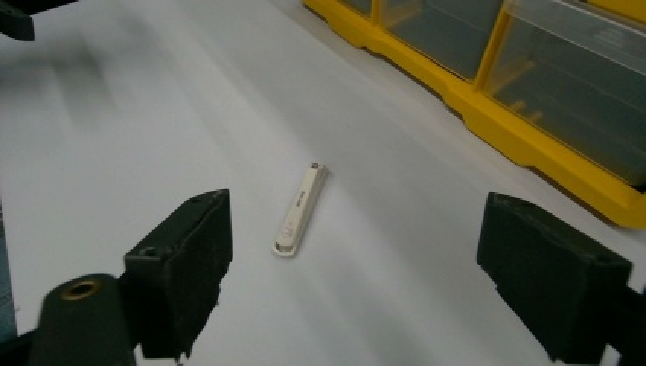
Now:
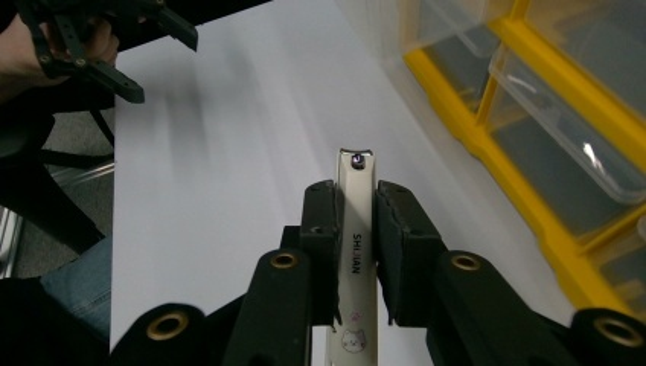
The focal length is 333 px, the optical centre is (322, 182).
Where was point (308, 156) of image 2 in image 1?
[225, 84]
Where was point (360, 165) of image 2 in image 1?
moved
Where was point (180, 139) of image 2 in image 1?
[78, 97]
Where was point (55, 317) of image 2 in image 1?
out of view
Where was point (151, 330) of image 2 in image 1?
on the gripper
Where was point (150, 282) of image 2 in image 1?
[64, 229]
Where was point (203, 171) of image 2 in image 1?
[112, 118]
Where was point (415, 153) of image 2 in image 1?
[327, 64]
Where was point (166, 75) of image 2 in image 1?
[48, 46]
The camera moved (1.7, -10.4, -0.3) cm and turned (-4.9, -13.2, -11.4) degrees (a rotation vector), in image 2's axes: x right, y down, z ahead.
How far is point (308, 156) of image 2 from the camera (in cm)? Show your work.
Same point in image 1: (225, 84)
Lens distortion: small
Without the rotation = (225, 84) rotated by (4.9, 13.2, 11.4) degrees = (326, 46)
Parallax in y = 46 − 156 = -110 px
Pixels from centre = 46 − 182 = -136 px
Depth = (focal length × move down − pixels from centre × move ahead) / parallax = (333 × (-10.4) − (-136) × (-0.3)) / (-110) = (-3463.2 − 40.8) / (-110) = -3504 / (-110) = 31.9 cm
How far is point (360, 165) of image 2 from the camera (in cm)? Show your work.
Same point in image 1: it moved, so can't triangulate
Depth by eye ≈ 9.7 cm
